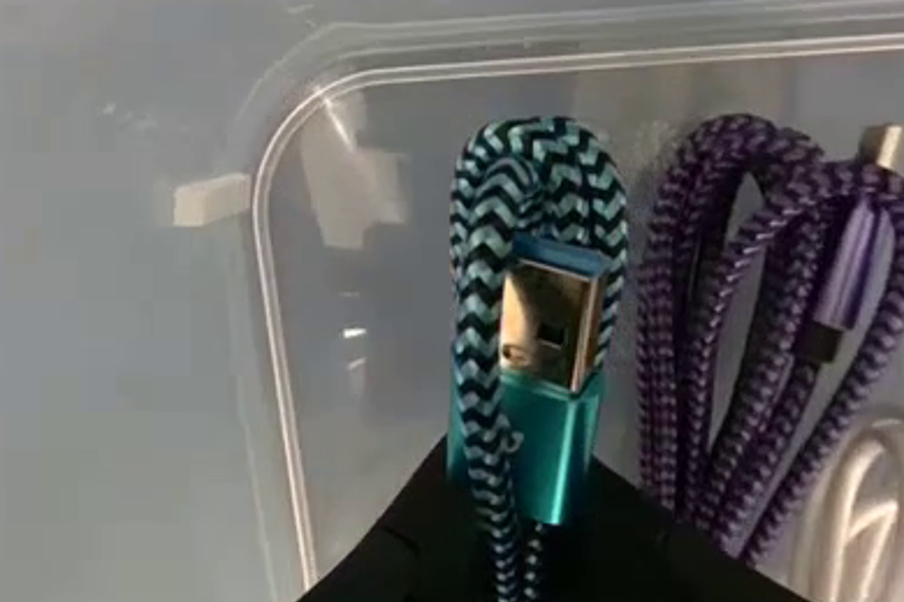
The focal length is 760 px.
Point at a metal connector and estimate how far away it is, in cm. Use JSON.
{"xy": [555, 297], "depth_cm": 7.8}
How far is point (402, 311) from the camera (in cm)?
12.2
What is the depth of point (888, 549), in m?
0.137
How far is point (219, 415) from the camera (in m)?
0.127
